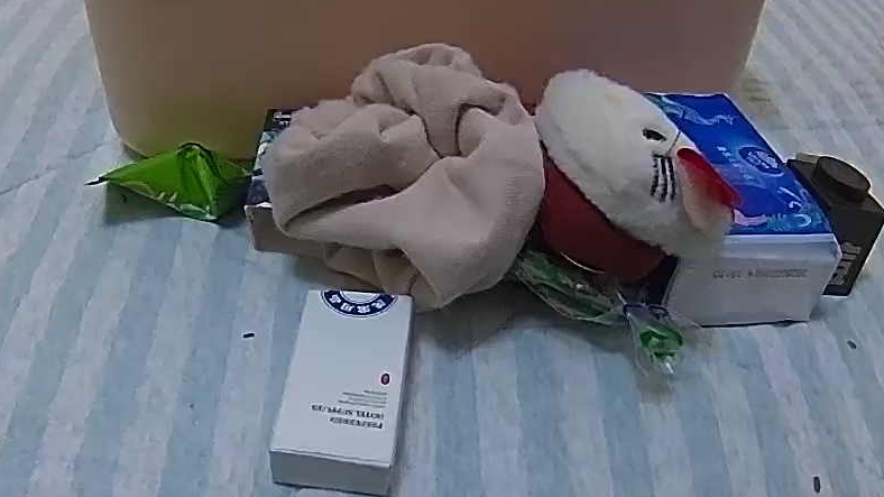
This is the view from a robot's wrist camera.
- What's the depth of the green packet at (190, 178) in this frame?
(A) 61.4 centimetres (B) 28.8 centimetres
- B
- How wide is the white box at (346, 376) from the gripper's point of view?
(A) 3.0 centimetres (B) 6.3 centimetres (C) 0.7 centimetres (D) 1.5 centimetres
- A
